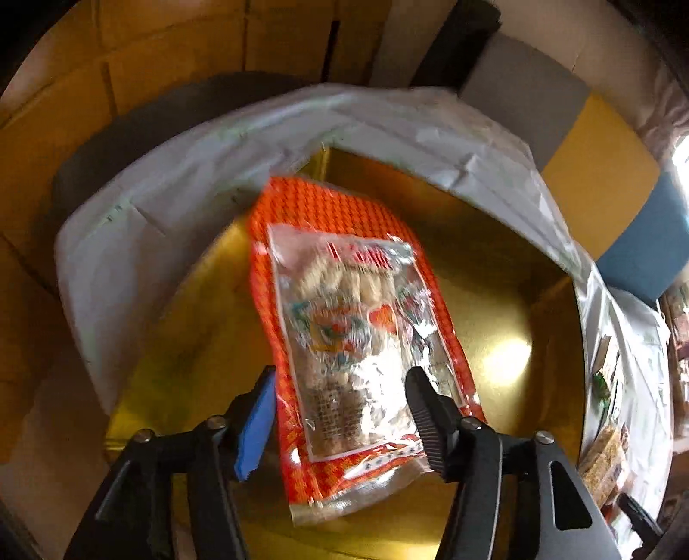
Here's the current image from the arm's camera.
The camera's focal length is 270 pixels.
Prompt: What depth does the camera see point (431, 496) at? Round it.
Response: About 13 centimeters from the camera.

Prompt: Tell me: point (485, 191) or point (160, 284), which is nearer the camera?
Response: Going with point (160, 284).

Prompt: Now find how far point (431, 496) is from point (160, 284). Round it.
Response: ~24 centimeters

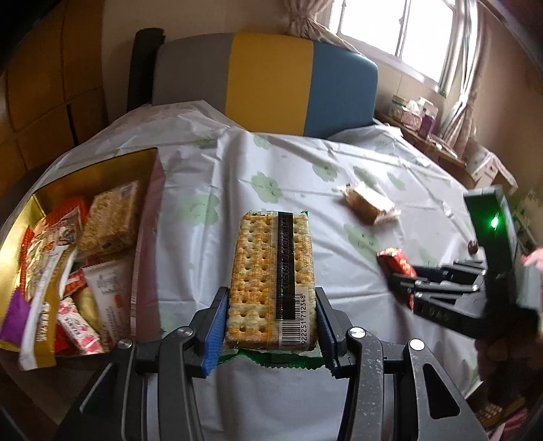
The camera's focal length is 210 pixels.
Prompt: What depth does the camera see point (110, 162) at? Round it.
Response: About 23 centimeters from the camera.

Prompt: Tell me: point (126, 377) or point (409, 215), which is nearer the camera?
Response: Going with point (126, 377).

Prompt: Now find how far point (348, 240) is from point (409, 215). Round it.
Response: ~17 centimeters

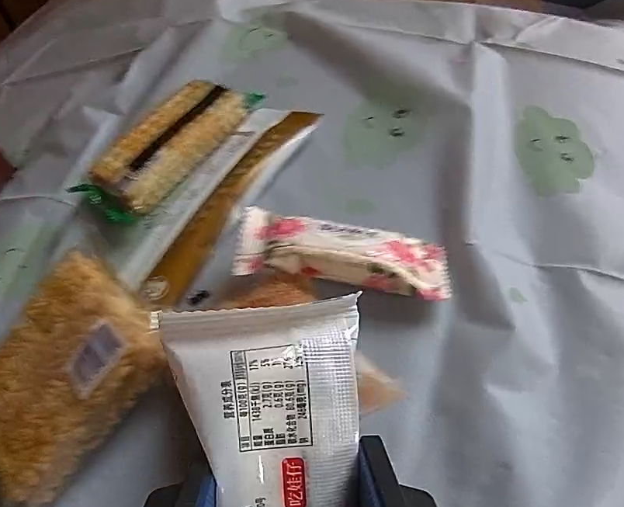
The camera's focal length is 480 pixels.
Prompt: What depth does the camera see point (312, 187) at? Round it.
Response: About 23 centimeters from the camera.

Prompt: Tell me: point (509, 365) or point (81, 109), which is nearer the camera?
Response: Going with point (509, 365).

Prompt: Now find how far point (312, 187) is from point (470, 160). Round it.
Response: ~8 centimeters

